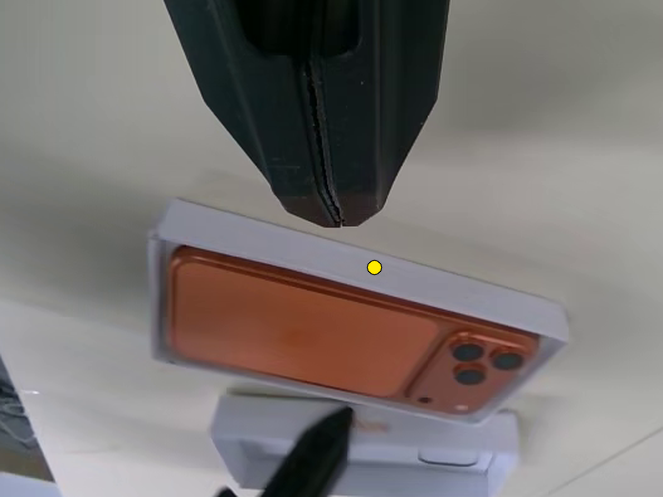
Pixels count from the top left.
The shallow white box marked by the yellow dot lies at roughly twenty-one centimetres from the camera.
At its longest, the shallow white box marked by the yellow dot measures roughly eighteen centimetres.
